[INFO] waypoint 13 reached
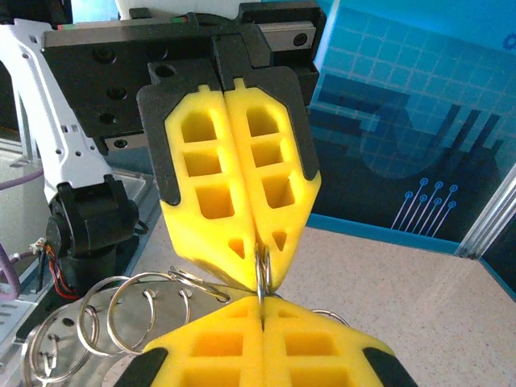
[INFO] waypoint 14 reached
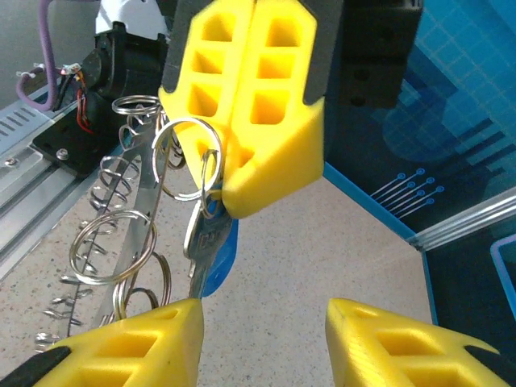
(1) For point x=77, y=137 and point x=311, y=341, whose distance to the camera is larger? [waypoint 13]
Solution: point x=77, y=137
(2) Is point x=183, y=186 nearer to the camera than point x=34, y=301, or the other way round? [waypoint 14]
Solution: point x=34, y=301
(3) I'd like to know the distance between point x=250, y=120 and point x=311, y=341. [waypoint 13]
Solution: 6.8 centimeters
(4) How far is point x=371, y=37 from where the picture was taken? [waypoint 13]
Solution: 56.4 centimeters
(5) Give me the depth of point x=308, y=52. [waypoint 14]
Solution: 8.8 centimeters
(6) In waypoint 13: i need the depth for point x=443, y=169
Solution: 68.8 centimeters
